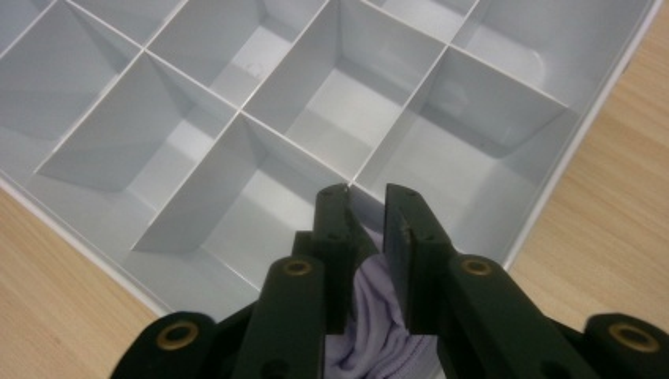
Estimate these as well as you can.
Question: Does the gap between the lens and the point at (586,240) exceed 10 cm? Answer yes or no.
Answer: yes

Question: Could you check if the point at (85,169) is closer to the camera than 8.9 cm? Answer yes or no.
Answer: no

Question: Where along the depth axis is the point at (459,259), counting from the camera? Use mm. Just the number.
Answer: 72

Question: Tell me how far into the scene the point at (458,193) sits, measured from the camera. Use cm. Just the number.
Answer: 19.4

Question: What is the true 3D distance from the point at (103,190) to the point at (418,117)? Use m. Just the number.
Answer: 0.188

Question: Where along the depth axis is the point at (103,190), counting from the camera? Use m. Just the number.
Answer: 0.195

